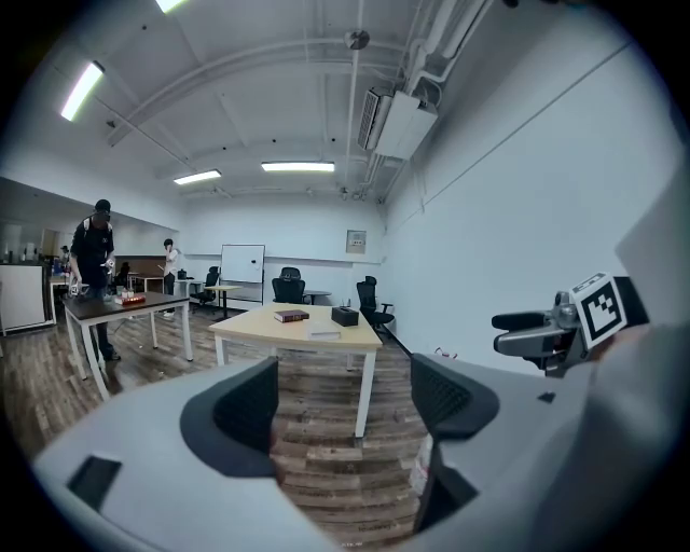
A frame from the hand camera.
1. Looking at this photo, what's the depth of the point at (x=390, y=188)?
around 3.15 metres
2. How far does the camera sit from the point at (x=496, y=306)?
around 0.90 metres
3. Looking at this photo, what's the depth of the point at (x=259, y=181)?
around 3.21 metres
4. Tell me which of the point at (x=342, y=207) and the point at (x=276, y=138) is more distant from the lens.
the point at (x=342, y=207)
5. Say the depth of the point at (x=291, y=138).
around 2.21 metres
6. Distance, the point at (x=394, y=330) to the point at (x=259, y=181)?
around 4.37 metres
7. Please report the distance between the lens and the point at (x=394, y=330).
around 2.86 metres
